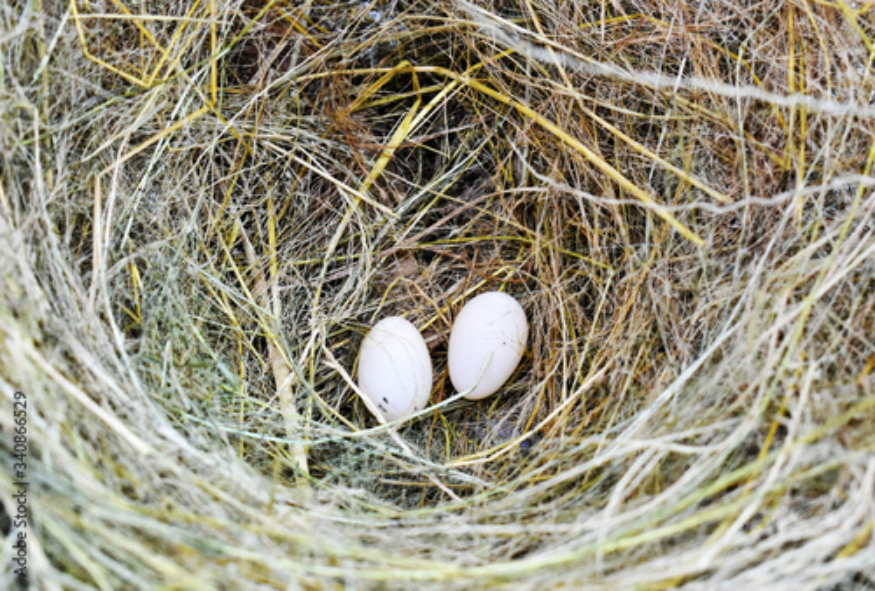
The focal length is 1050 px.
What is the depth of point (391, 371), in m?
0.235
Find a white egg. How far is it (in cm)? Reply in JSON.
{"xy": [487, 343], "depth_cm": 23.7}
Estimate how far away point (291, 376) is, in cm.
24.0
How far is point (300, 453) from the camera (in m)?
0.230
